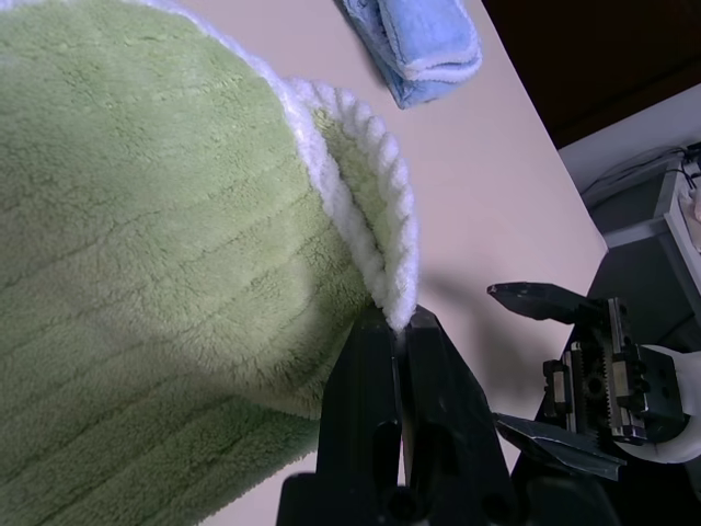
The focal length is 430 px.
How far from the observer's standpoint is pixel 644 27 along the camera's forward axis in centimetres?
133.9

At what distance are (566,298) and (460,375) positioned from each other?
6.84 inches

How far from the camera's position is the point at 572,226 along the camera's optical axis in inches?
20.37

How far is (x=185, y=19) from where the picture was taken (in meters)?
0.18

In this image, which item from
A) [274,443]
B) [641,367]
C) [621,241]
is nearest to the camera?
[274,443]

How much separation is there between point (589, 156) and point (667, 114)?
0.27m

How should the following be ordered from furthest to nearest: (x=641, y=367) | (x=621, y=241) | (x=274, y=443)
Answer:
(x=621, y=241)
(x=641, y=367)
(x=274, y=443)

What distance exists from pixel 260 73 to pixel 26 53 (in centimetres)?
8.5

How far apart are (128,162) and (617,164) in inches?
71.03

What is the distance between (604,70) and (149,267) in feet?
5.70

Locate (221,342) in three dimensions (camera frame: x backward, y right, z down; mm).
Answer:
(-159, -47, 28)

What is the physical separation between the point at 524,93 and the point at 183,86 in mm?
480

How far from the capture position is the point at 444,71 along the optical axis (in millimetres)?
345

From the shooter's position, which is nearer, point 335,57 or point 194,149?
point 194,149

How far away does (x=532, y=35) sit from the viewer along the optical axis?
1.49 metres

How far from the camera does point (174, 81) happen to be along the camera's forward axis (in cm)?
17.6

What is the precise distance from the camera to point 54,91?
0.16 metres

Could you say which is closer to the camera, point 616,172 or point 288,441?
point 288,441

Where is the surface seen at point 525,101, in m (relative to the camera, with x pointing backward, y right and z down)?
(-0.533, 0.215, -0.204)

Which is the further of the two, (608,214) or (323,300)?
(608,214)

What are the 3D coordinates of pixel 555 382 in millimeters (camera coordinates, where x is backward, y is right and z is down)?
(-274, 130, 74)

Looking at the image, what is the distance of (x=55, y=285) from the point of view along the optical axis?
5.86 inches

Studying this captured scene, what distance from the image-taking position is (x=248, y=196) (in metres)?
0.18
